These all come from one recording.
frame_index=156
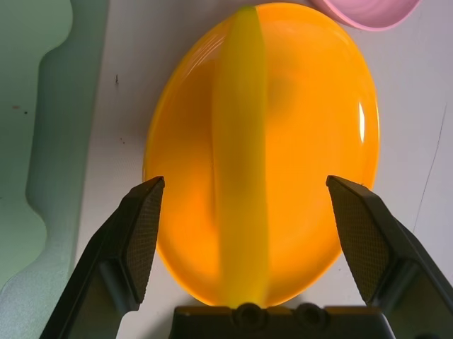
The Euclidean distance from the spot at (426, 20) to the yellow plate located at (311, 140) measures 6.5 inches.
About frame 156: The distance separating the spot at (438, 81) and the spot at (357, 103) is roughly 5.2 inches.
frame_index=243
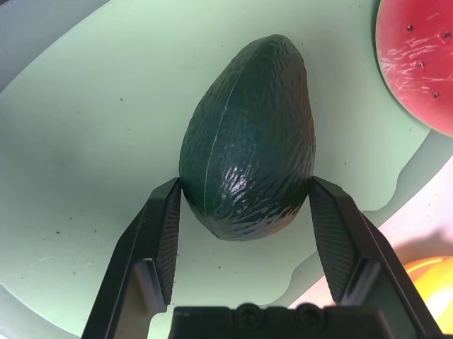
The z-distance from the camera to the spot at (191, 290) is 6.1 inches.
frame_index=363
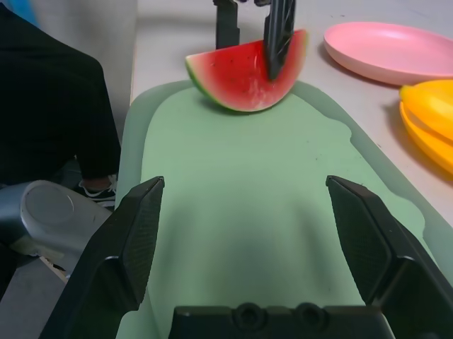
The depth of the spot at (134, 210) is 3.7 inches.
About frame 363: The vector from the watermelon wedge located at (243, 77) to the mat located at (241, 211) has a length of 5.1 inches.
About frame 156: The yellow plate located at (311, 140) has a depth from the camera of 7.8 inches.
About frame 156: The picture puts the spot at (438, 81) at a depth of 10.6 inches.
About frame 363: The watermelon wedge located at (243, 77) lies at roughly 9.9 inches from the camera.
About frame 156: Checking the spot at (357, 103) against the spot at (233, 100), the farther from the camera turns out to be the spot at (357, 103).
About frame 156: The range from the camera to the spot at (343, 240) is 4.3 inches.
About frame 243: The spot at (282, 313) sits 2.4 inches from the camera.
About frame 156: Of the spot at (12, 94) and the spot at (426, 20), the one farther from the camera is the spot at (426, 20).
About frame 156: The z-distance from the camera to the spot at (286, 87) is 7.0 inches.
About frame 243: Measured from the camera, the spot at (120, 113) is 5.2 inches away.
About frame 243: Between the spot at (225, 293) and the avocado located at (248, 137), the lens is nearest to the avocado located at (248, 137).
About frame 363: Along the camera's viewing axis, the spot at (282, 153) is 8.9 inches out.
